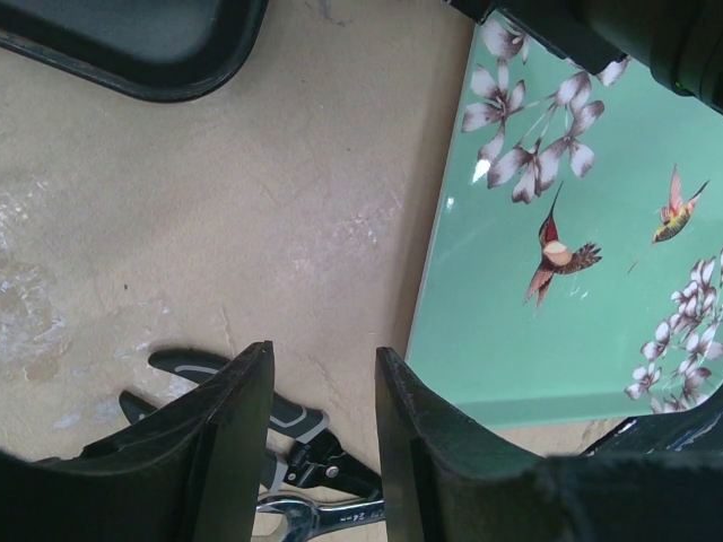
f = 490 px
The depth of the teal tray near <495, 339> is 12 in.
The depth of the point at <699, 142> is 13 in.
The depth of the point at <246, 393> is 4 in.
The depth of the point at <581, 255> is 13 in.
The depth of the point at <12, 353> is 8 in.
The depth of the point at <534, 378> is 13 in.
